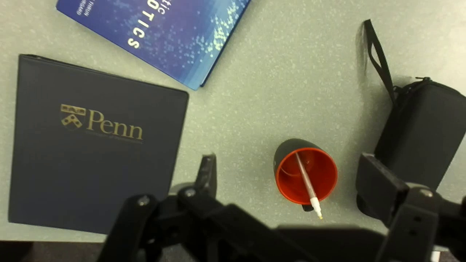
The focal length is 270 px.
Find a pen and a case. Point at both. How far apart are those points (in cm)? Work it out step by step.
Pen: pixel (308, 180), depth ≈ 40.9 cm
Case: pixel (426, 134), depth ≈ 40.6 cm
Offset in the image plane ≈ 19.2 cm
Depth offset = 40.9 − 40.6 = 0.3 cm
Straight-line distance = √(offset in the image plane² + depth offset²) = √(19.2² + 0.3²) = 19.2 cm
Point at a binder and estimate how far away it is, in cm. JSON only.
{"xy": [98, 170], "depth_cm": 46.1}
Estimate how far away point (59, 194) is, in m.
0.466
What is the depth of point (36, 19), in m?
0.425
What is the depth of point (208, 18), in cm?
38.8
